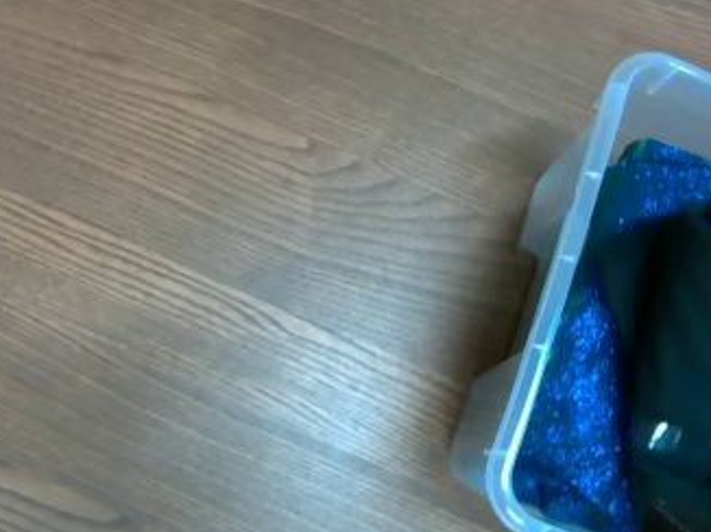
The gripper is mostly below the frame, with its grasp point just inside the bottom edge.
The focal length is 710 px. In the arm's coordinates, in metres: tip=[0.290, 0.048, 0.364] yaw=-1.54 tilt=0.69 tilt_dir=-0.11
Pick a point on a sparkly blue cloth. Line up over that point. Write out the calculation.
Sparkly blue cloth: pixel (570, 469)
Where the gripper would land: (218, 462)
Offset right in the image ≈ 0.175 m
Offset up in the image ≈ 0.000 m
Image right, in the arm's axes = (cos(yaw), sin(yaw)) = (cos(-1.54), sin(-1.54)) = (0.031, -1.000)
Image up, in the arm's axes = (-sin(yaw), cos(yaw)) = (1.000, 0.031)
Move = offset right × image right + offset up × image up = 0.175 × (0.031, -1.000) + 0.000 × (1.000, 0.031) = (0.005, -0.175) m
Target = tip + move = (0.290, 0.048) + (0.005, -0.175) = (0.295, -0.127) m
Distance to move = √(0.005² + (-0.175)²) = 0.175 m
Lined up already (within 0.02 m)? 0.175 ≥ 0.02, so no
